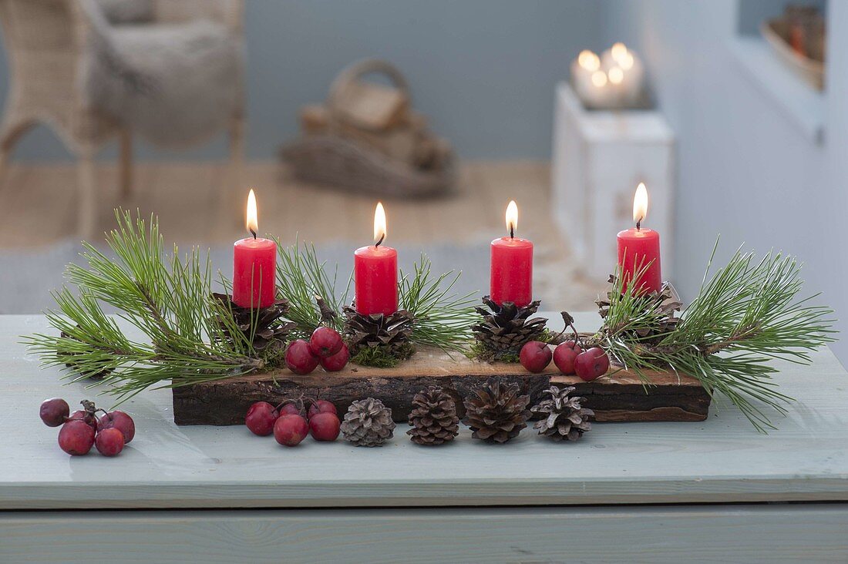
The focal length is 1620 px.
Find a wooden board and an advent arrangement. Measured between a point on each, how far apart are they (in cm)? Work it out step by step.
Wooden board: at (444, 375), depth: about 148.4 cm
Advent arrangement: at (416, 337), depth: about 156.3 cm
Difference in the image plane: about 4.1 cm
Depth difference = 156.3 - 148.4 = 7.9 cm
Distance = sqrt(difference in the image plane^2 + depth difference^2) = sqrt(4.1^2 + 7.9^2) = 8.9 cm
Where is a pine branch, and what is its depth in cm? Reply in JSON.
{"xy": [146, 309], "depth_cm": 151.6}
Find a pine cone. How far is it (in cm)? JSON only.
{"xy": [262, 321], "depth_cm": 149.8}
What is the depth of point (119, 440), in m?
1.42
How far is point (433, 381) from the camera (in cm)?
148.3
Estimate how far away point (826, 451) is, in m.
1.44
